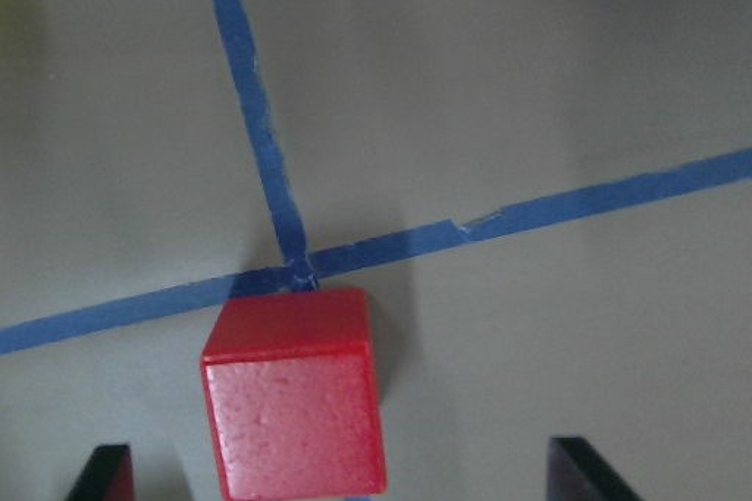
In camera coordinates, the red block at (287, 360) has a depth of 8 inches.
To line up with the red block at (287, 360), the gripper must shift left.
